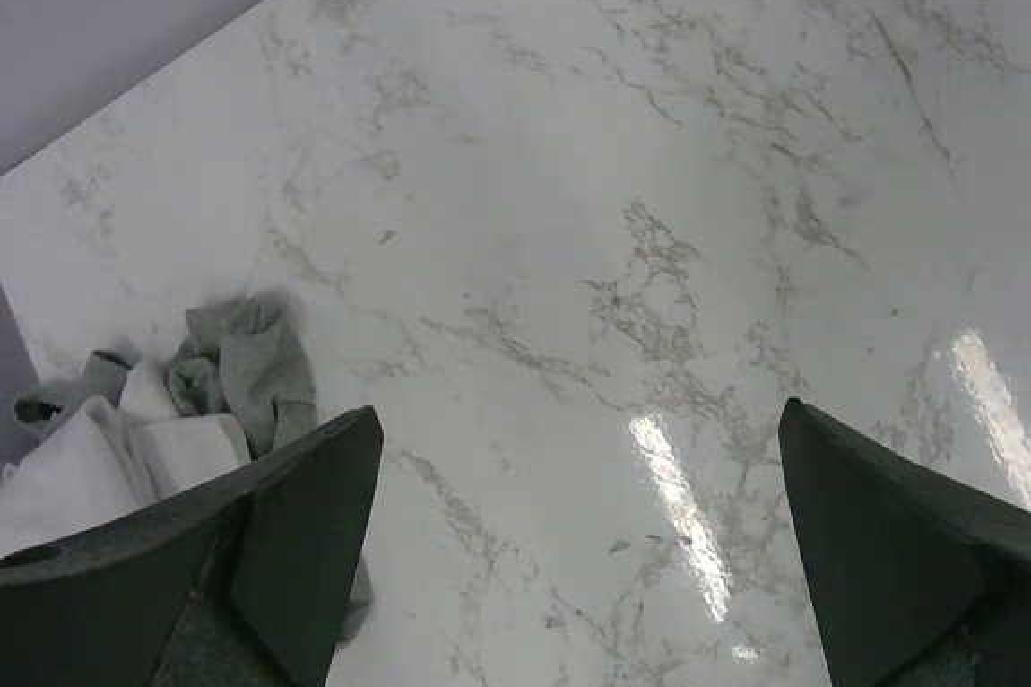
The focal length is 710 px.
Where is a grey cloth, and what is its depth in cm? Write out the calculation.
Position in the image: (241, 365)
Endpoints: (178, 406), (300, 345)
Apparent size = √((300 - 178)² + (406 - 345)²) = 136 px
Actual size ≈ 8.1 cm
Distance from the camera = focal length · actual size / apparent size = 710 · 8.1 / 136 = 42.3 cm
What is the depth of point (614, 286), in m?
0.395
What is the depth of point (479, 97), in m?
0.408
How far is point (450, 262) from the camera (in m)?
0.417
